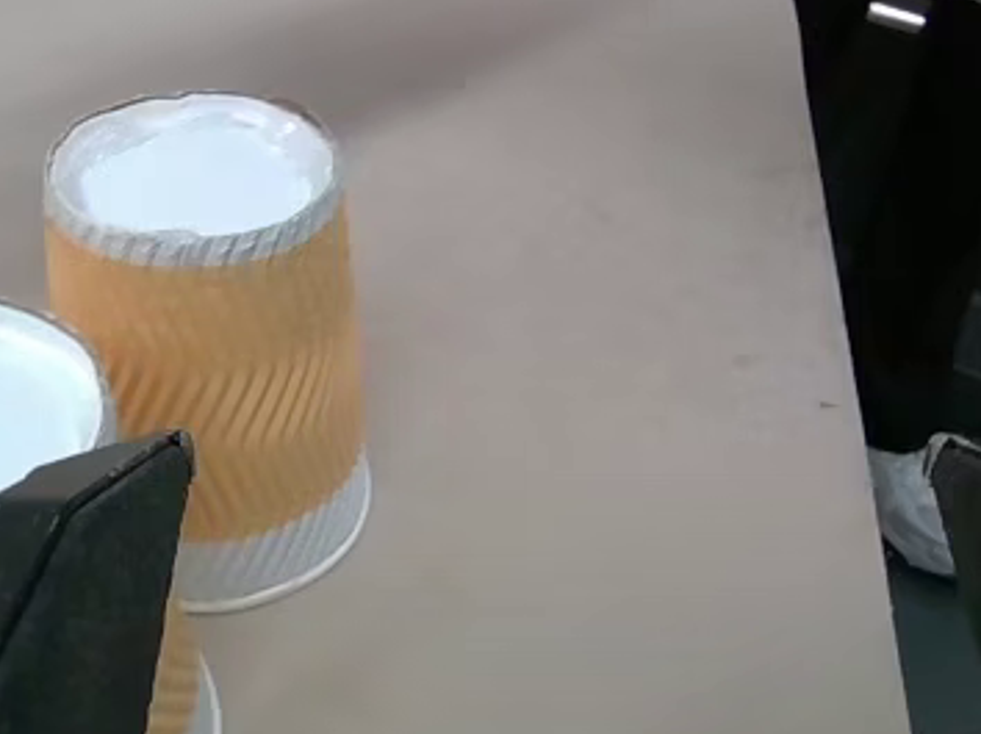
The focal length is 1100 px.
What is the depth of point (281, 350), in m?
0.200
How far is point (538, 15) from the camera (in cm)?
44.6
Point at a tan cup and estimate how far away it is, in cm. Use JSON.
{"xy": [198, 225], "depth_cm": 18.3}
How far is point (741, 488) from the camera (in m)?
0.261
